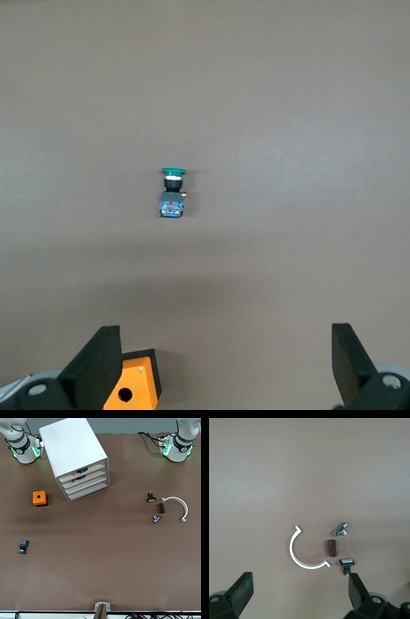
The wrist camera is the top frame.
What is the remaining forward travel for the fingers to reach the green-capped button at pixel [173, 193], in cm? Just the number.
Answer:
41.1
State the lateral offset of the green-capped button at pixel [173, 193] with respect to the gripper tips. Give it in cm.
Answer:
left: 10.7
